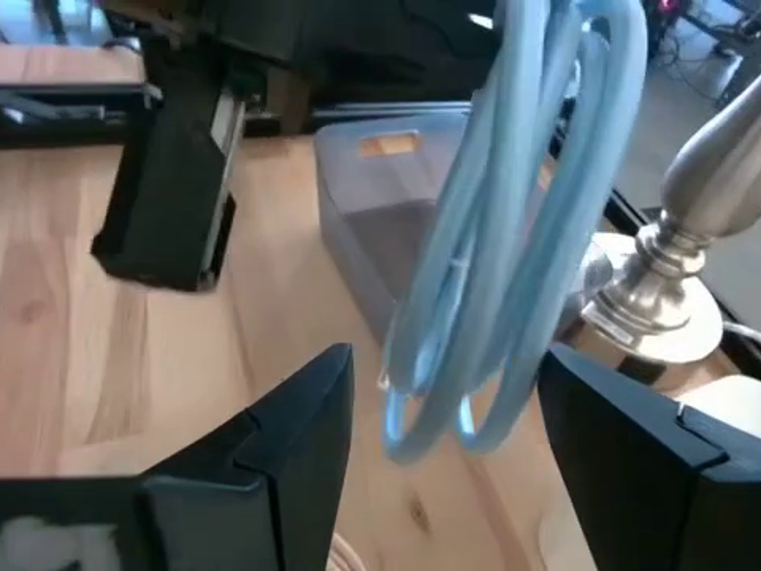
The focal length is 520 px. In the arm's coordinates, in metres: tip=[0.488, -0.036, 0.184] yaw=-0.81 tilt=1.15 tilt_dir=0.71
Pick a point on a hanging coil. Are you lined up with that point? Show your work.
Hanging coil: at (514, 238)
Where the gripper would land if lowered straight down: (457, 370)
Offset right in the image: about 0.005 m
Offset up in the image: about 0.010 m
Image right, in the arm's axes = (cos(yaw), sin(yaw)) = (cos(-0.81), sin(-0.81)) = (0.689, -0.724)
Image up, in the arm's axes = (-sin(yaw), cos(yaw)) = (0.724, 0.689)
Move = offset right * image right + offset up * image up = 0.005 * (0.689, -0.724) + 0.010 * (0.724, 0.689) = (0.011, 0.003) m
Target = tip + move = (0.488, -0.036) + (0.011, 0.003) = (0.499, -0.033) m
Length of the move = sqrt(0.011^2 + 0.003^2) = 0.011 m
Lined up (within 0.02 m)? 0.011 < 0.02, so yes
